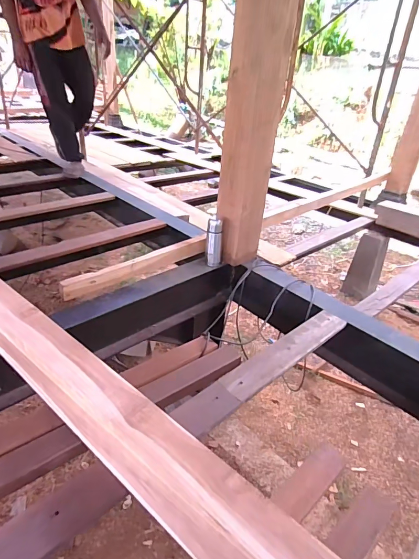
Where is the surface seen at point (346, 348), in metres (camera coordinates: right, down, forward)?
(0.497, 0.249, 1.290)

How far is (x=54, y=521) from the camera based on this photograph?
628 millimetres

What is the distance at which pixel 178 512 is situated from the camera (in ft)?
1.893

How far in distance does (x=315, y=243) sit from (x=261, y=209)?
0.950 metres

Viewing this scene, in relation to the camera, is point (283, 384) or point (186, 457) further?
point (283, 384)

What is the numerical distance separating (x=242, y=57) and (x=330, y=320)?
936 millimetres

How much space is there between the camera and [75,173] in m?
2.662

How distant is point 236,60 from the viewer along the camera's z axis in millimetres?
1206

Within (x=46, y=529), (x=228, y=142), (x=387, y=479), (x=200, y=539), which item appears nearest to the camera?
(x=200, y=539)

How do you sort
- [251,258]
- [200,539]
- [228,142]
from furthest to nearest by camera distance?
[251,258]
[228,142]
[200,539]

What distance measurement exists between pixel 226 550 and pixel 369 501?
400mm

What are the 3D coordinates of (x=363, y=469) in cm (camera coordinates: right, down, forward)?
(76.4, 94.6, 177.7)

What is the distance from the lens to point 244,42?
114.7cm

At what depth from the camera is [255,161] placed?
1.352 m

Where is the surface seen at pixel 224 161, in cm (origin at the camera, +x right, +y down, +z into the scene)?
(5.9, -45.9, 137.6)

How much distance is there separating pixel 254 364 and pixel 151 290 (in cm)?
49.9

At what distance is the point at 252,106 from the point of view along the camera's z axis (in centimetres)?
121.9

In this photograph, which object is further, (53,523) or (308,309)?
(308,309)

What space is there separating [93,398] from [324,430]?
1680 millimetres

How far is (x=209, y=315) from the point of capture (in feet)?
5.300

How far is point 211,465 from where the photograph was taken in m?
0.568

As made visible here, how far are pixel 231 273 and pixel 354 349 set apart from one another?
661 millimetres

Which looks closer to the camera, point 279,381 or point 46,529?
point 46,529
